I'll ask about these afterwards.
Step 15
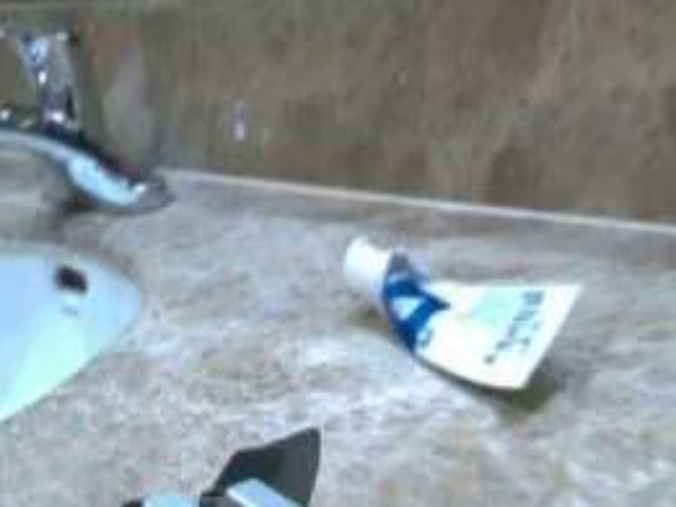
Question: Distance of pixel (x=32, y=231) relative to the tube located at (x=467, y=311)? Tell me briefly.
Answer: Roughly 0.466 m.

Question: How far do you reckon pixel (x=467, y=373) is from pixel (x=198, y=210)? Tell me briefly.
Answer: Approximately 0.358 m.

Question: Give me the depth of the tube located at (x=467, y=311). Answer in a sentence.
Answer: The tube located at (x=467, y=311) sits about 0.437 m away.

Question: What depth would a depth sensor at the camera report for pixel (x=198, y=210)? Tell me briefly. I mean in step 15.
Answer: 0.712 m from the camera.

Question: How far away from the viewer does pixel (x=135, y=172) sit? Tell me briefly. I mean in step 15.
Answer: 0.756 m.

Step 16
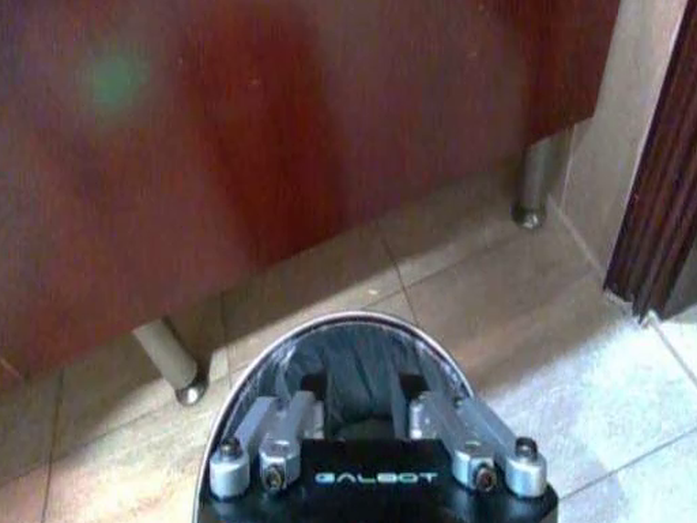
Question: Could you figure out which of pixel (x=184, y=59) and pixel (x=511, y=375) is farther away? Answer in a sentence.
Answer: Pixel (x=511, y=375) is further.

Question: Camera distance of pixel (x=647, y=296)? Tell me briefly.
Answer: Close to 0.612 m.

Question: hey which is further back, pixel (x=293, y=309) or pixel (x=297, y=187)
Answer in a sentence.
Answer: Pixel (x=293, y=309) is the more distant one.

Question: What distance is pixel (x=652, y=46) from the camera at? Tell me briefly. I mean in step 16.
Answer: Estimated at 0.504 m.

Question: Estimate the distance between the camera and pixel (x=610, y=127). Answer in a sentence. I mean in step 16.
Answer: The camera is 0.598 m from pixel (x=610, y=127).

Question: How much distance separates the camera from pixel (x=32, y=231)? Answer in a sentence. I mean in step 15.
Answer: That's 0.771 m.

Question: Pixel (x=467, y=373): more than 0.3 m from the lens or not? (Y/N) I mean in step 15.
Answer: Y

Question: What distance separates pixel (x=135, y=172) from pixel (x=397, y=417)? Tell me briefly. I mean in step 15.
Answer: About 0.424 m, straight-line.

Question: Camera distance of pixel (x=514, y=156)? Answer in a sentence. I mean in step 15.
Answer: Its depth is about 0.578 m.

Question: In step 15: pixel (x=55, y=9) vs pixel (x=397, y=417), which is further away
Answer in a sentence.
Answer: Pixel (x=55, y=9) is deeper.

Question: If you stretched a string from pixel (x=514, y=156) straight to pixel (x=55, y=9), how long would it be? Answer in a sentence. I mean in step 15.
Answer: It comes to 0.513 m.

